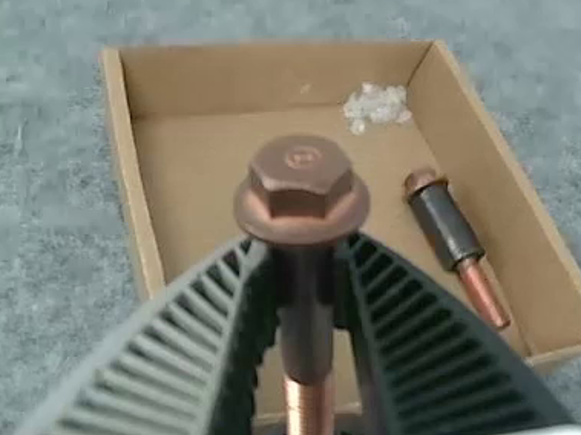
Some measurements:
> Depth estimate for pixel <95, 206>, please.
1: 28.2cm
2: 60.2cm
1
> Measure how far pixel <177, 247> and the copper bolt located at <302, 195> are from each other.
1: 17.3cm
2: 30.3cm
1
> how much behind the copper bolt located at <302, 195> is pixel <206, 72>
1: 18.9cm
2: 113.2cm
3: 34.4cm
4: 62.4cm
1
